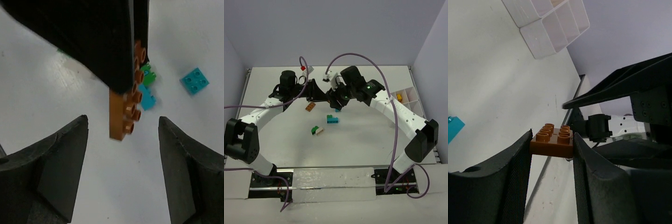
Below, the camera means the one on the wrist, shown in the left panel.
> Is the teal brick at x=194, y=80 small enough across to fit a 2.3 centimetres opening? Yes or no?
No.
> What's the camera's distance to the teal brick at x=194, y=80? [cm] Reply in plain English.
The z-distance from the camera to the teal brick at x=194, y=80 is 34.7 centimetres.
